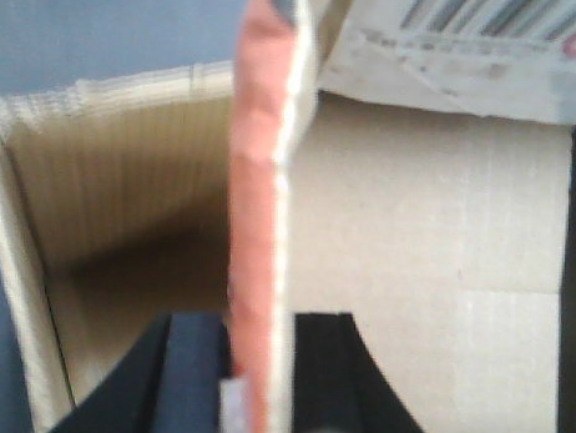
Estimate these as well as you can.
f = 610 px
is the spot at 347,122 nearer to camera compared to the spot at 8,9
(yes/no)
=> Yes
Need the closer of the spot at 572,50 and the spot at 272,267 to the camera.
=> The spot at 272,267
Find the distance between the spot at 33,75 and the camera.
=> 0.566 m
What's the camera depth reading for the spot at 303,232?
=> 0.229 m
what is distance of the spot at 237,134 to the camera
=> 0.092 m
